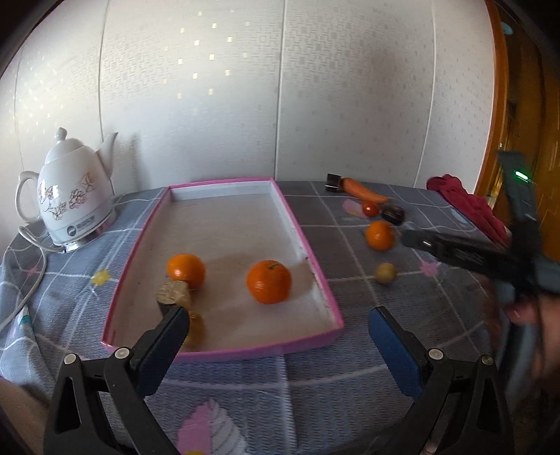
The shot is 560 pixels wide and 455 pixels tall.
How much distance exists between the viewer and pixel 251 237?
0.27 meters

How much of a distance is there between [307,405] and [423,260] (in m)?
0.24

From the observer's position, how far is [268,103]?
351 millimetres

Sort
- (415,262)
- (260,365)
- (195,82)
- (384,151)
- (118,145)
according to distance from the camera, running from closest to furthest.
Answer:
1. (260,365)
2. (415,262)
3. (195,82)
4. (118,145)
5. (384,151)

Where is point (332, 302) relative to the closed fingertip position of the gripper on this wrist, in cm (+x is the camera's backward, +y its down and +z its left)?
(-2.8, 1.2, -4.3)

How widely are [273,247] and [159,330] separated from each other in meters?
0.19

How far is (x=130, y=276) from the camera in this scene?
0.18 meters

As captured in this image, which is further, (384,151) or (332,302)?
(384,151)

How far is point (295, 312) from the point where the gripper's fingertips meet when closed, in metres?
0.06

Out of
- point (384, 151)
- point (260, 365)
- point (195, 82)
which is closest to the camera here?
point (260, 365)

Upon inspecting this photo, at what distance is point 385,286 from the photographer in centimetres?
21.2

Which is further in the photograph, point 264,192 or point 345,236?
point 264,192

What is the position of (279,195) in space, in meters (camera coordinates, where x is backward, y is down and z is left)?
(-0.313, -0.071, -0.002)

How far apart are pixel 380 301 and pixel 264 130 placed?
0.36 m

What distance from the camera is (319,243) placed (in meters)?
0.27

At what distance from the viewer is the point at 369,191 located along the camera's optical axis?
0.38 metres

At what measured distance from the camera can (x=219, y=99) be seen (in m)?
0.33

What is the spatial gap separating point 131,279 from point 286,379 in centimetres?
17.4

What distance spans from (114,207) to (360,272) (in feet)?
1.46

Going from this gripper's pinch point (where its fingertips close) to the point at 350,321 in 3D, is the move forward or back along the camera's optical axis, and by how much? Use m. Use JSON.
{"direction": "forward", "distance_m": 0.046}

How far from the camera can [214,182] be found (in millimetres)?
351

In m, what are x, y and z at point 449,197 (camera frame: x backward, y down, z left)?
(-0.450, -0.127, -0.481)

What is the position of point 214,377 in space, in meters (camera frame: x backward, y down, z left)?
(-0.130, 0.099, 0.046)

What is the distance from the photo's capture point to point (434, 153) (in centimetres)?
44.5

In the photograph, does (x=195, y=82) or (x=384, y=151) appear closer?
(x=195, y=82)

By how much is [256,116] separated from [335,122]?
6.48 inches

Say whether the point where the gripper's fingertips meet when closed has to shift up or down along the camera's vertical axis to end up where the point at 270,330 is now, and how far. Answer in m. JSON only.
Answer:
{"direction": "down", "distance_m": 0.037}
